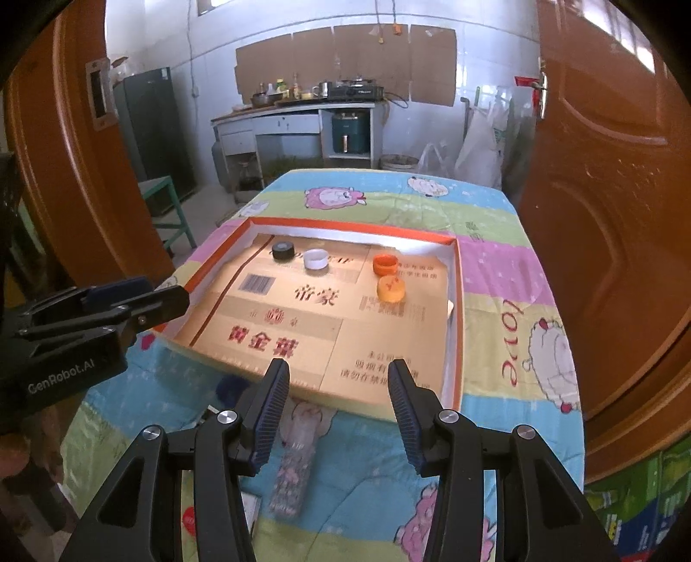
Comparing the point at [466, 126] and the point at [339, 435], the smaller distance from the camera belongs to the point at [339, 435].
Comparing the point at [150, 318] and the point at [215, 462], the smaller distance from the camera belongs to the point at [215, 462].
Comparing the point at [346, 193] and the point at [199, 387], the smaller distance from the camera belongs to the point at [199, 387].
